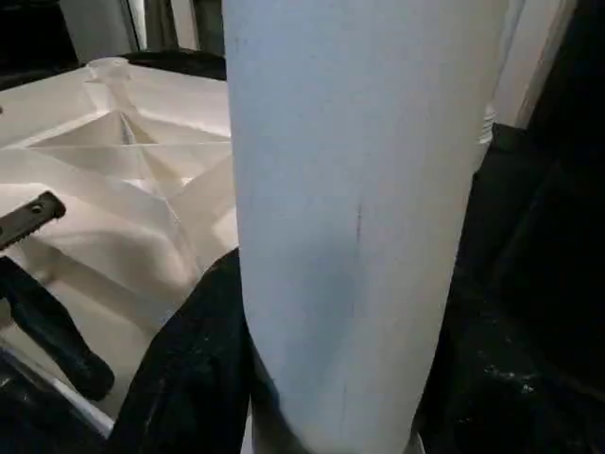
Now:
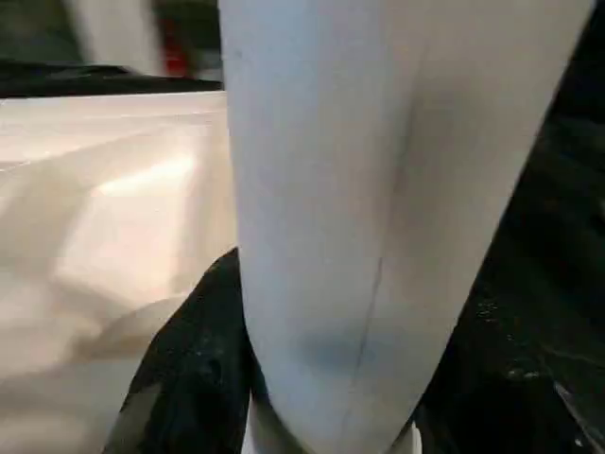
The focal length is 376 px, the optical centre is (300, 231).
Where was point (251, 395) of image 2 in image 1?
on the gripper
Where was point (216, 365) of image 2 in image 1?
on the gripper
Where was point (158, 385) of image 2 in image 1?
on the gripper
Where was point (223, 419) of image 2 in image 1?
on the gripper
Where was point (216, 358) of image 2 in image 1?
on the gripper
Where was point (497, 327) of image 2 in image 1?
on the gripper
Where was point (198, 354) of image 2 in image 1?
on the gripper
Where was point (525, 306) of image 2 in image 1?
out of view
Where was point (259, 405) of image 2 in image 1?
on the gripper
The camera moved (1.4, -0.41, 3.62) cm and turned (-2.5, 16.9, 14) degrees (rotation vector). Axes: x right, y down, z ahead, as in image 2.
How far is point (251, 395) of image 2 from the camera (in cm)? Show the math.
Match in image 1: it moves with the camera, so can't triangulate
Estimated depth ≈ 8.0 cm
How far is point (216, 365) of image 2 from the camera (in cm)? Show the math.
Match in image 1: it moves with the camera, so can't triangulate
Estimated depth ≈ 6.2 cm
